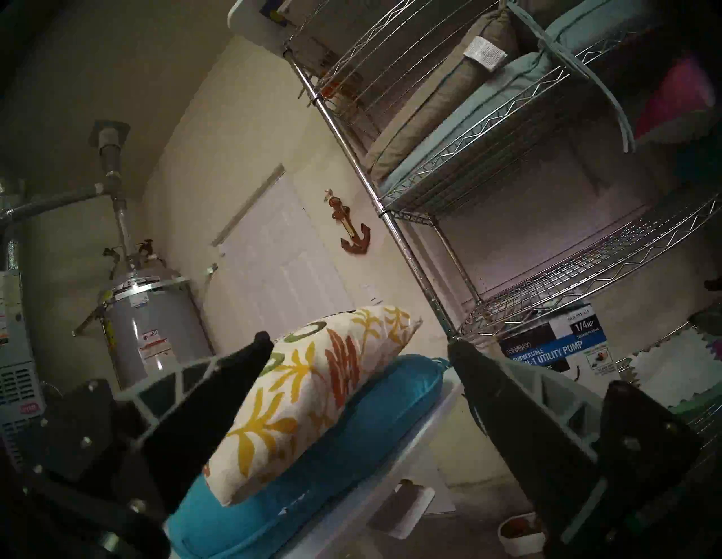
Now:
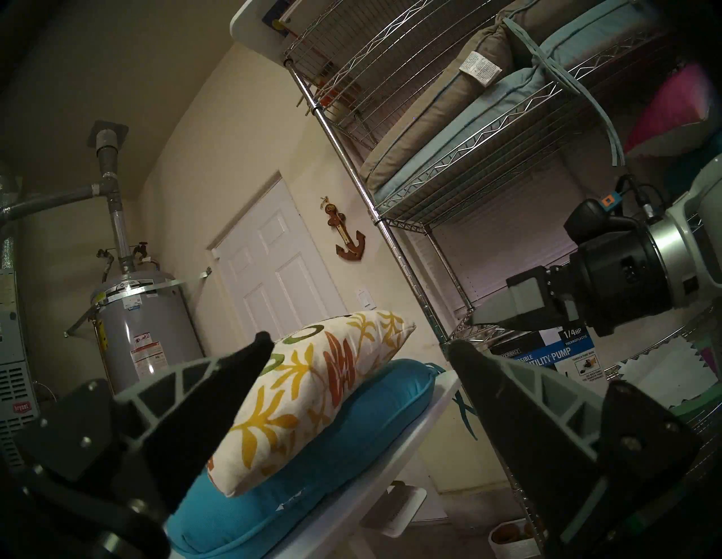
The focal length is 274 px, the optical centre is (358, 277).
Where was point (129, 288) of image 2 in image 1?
[135, 285]
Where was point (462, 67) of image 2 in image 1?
[466, 52]
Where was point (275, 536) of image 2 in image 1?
[279, 540]
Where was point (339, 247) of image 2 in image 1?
[344, 240]
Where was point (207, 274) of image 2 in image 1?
[213, 270]
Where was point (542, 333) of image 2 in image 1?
[553, 326]
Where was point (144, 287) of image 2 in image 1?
[151, 285]
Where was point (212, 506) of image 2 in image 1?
[211, 511]
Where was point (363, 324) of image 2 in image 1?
[368, 320]
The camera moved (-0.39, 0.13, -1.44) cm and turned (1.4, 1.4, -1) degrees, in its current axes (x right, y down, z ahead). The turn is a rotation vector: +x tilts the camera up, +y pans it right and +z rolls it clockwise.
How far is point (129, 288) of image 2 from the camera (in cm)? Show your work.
Same point in image 1: (135, 285)
Lens distortion: too large to triangulate
Estimated depth ≈ 162.8 cm
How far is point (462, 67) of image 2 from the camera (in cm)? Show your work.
Same point in image 1: (466, 52)
Lens distortion: too large to triangulate
Estimated depth ≈ 51.8 cm
